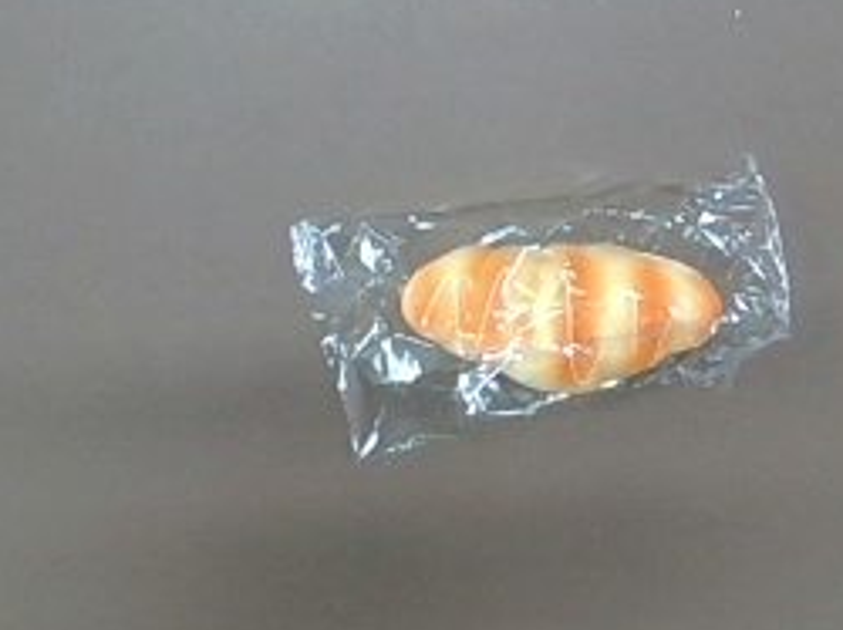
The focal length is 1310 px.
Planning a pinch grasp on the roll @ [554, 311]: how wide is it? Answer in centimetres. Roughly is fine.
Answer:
6 centimetres, roughly.
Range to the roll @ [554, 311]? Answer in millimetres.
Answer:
Depth: 553 millimetres.
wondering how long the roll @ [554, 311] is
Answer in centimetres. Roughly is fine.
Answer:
Looks like 14 centimetres.
